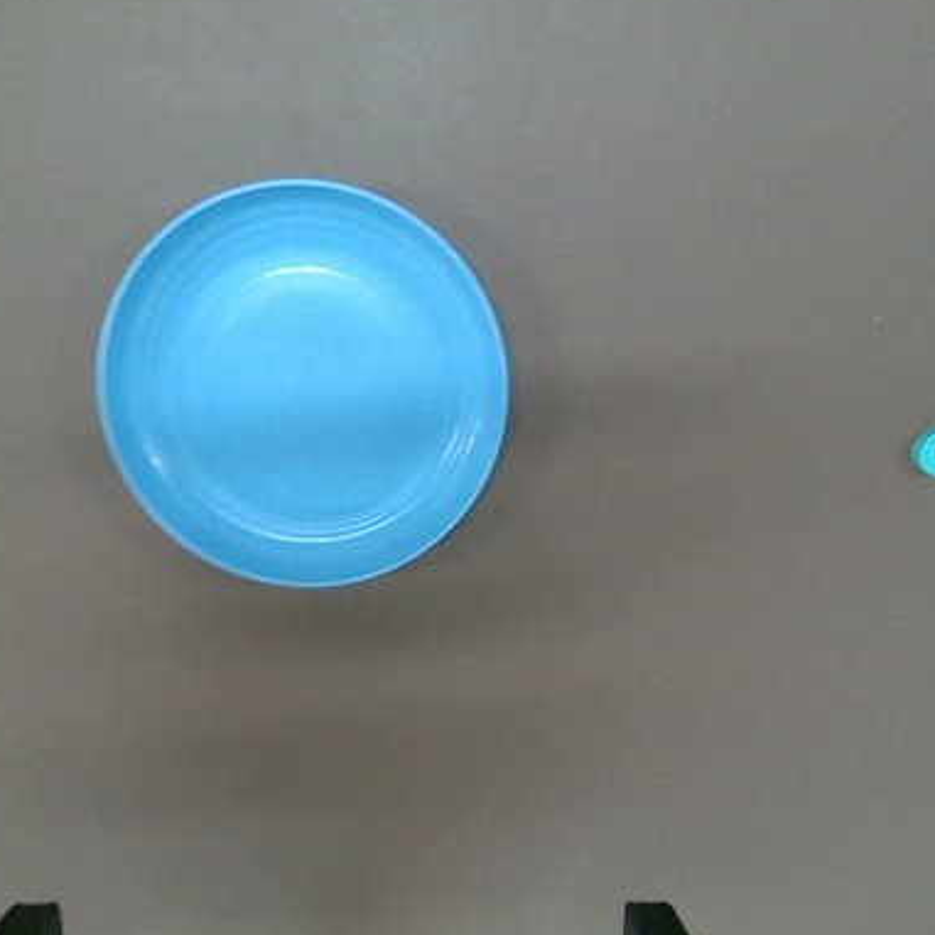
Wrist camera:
In the real world, how wide is the blue plate located at (303,357)? Report lengths in meters. Number only. Answer: 0.196
